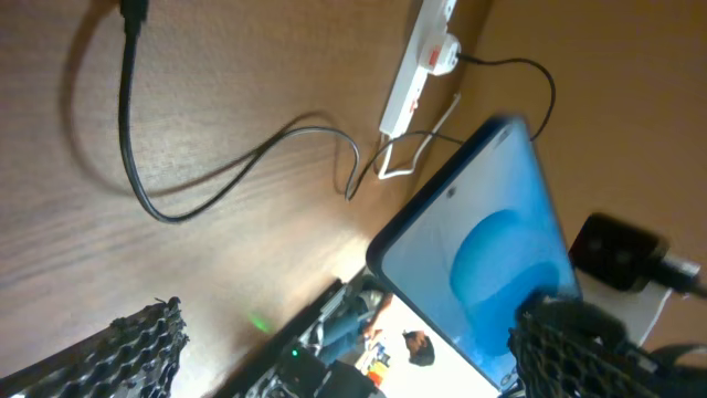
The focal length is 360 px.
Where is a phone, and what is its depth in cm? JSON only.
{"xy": [467, 252], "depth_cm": 14.3}
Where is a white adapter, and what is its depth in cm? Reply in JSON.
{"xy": [433, 45], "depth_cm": 44.1}
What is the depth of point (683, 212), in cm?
68.1
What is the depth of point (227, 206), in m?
0.30
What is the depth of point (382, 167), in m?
0.58
